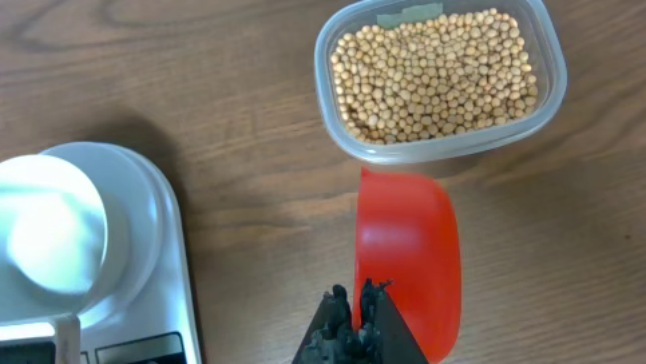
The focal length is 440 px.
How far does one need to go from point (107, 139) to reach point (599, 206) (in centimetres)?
40.6

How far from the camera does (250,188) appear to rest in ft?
1.174

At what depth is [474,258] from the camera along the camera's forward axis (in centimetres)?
32.1

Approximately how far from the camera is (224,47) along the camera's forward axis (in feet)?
1.277

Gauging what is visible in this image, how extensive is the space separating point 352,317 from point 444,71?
0.254m

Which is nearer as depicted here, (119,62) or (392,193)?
(392,193)

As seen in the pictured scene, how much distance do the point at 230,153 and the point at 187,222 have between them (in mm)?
66

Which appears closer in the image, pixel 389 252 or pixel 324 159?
pixel 389 252

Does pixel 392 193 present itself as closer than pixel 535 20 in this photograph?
Yes

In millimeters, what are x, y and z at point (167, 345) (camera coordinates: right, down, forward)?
(-112, 119, 321)

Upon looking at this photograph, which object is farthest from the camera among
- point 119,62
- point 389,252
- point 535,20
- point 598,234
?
point 119,62

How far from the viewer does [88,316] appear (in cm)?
31.3

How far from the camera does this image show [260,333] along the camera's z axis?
1.092ft

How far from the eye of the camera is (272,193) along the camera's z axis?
1.162 ft

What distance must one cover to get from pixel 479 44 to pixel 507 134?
7.8 centimetres

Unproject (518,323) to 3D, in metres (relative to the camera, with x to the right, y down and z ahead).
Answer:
(0.141, 0.102, 0.307)

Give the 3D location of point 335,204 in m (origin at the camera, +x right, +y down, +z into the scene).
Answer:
(0.010, 0.017, 0.345)

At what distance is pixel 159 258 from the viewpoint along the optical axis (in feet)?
1.083

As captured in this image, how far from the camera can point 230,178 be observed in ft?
1.188

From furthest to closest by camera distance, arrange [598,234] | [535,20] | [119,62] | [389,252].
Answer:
1. [119,62]
2. [598,234]
3. [535,20]
4. [389,252]

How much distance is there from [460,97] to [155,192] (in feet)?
0.765

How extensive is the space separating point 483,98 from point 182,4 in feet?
0.939

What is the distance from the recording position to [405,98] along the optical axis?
0.981 ft
